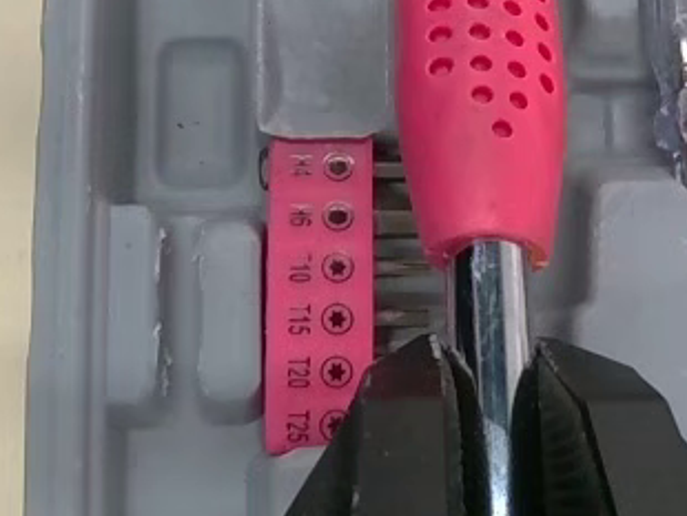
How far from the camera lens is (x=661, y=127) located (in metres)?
0.133

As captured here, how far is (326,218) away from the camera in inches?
5.06

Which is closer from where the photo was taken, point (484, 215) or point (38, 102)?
point (484, 215)

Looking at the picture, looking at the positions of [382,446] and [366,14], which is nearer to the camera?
[382,446]

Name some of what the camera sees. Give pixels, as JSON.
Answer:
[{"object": "clear tester screwdriver", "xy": [681, 1]}]

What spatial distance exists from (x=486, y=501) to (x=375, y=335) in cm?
4.9

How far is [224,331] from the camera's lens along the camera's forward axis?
12.9cm

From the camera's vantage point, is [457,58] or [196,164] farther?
[196,164]

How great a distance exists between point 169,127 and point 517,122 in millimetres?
62

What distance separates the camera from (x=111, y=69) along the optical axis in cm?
13.8

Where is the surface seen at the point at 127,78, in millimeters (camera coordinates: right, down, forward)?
(-34, -28, 141)

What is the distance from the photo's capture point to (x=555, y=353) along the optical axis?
0.090 metres

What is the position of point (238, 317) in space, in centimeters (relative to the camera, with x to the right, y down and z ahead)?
(-1.5, 0.9, 12.9)

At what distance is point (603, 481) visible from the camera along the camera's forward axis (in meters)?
0.066

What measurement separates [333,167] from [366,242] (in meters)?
0.012

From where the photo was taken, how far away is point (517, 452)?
0.281ft

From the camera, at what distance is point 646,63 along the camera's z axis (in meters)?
0.135

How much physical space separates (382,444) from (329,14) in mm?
81
